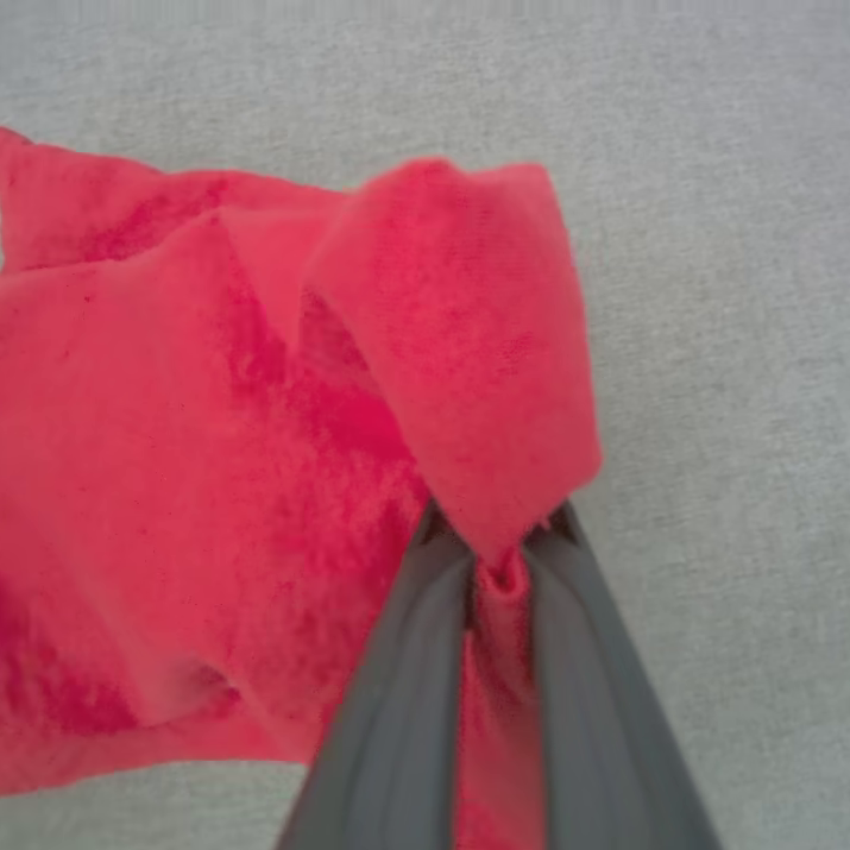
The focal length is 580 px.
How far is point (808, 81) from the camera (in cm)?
21.3
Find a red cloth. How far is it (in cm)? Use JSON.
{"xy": [148, 429], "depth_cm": 13.9}
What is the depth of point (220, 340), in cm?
13.4
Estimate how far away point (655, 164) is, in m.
0.201
